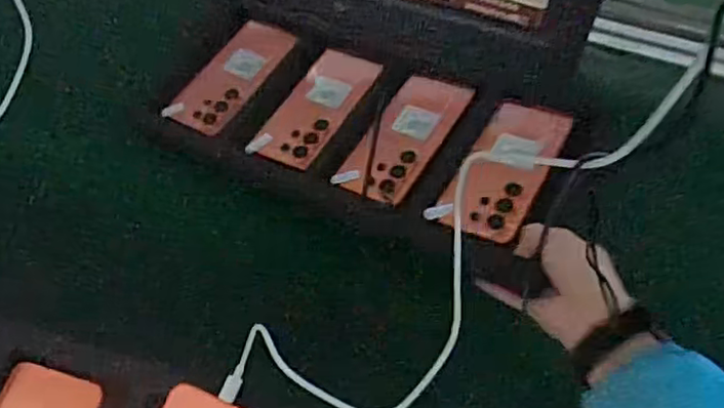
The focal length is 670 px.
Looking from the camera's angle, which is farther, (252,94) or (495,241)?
(252,94)

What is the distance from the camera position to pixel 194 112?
734 millimetres

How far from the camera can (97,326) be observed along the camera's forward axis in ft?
1.738

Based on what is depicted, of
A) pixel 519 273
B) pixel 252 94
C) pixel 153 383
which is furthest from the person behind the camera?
pixel 252 94

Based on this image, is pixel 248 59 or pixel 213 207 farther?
pixel 248 59

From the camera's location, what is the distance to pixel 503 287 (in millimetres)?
582

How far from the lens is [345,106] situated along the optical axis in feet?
2.309

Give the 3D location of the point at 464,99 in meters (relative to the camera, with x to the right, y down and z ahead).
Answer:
(0.106, -0.108, 0.693)

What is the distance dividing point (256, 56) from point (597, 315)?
1.591 ft

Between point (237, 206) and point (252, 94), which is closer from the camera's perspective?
point (237, 206)

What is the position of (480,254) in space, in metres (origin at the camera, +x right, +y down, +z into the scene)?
(0.105, 0.045, 0.592)

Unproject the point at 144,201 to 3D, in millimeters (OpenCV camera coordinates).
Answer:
(-199, -2, 612)

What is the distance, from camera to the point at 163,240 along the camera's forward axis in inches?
23.23

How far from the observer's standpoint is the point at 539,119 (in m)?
0.652

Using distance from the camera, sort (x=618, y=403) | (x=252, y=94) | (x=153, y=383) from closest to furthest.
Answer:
(x=618, y=403), (x=153, y=383), (x=252, y=94)

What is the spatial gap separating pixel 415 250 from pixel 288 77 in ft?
0.897

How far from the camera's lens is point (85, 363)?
51.7cm

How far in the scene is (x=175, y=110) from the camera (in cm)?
74.2

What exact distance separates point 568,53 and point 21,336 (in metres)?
0.558

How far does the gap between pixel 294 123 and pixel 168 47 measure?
186mm

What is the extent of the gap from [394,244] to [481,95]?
0.201 meters

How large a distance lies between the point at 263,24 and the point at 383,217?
0.308 metres

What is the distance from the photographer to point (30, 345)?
0.523 metres
